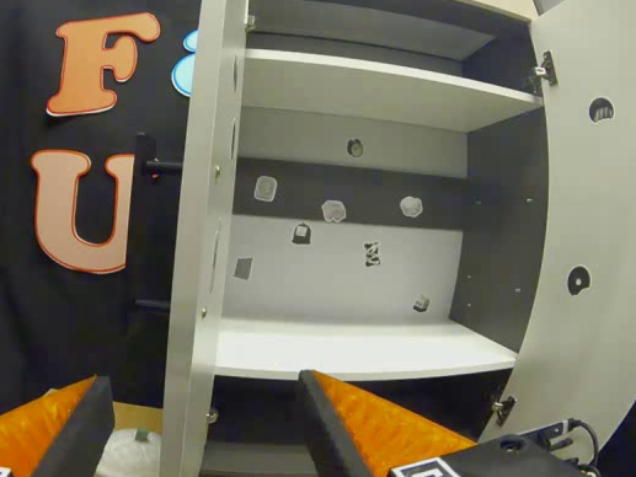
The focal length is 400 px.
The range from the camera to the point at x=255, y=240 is 27 in.
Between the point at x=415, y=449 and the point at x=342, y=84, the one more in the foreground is the point at x=415, y=449.
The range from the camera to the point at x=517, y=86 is 23 in.
